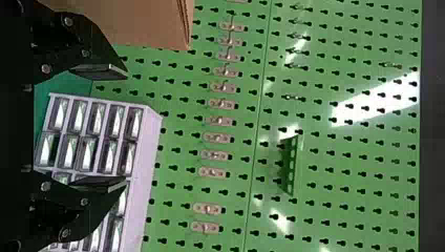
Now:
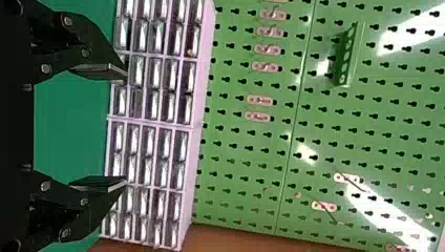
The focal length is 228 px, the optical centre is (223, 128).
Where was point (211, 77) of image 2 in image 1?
[154, 182]
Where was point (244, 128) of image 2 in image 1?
[190, 241]
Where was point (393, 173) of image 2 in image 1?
out of view
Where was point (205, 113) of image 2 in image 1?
[146, 224]
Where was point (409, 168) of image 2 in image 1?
out of view
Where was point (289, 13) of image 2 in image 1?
[234, 119]
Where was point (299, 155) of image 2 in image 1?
out of view
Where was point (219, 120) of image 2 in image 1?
[162, 231]
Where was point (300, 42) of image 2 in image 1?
[247, 148]
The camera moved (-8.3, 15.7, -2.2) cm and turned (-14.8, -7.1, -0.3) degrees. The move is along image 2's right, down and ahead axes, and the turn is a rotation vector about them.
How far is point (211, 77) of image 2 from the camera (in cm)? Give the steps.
In image 1: (154, 182)
Lens distortion: small
Without the rotation = (154, 182) rotated by (14.8, 7.1, 0.3) degrees = (185, 121)
Parallax in y = 121 - 77 = 44 px
Pixels from centre = 121 - 128 = -7 px
Depth = (focal length × move down - pixels from centre × move ahead) / parallax = (228 × 15.7 - (-7) × (-2.2)) / 44 = (3579.6 - 15.4) / 44 = 3564.2 / 44 = 81.0 cm
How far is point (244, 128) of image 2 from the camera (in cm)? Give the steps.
In image 1: (190, 241)
Lens distortion: small
Without the rotation = (190, 241) rotated by (14.8, 7.1, 0.3) degrees = (220, 174)
Parallax in y = 174 - 128 = 46 px
Pixels from centre = 174 - 128 = 46 px
Depth = (focal length × move down - pixels from centre × move ahead) / parallax = (228 × 15.7 - 46 × (-2.2)) / 46 = (3579.6 - (-101.2)) / 46 = 3680.8 / 46 = 80.0 cm
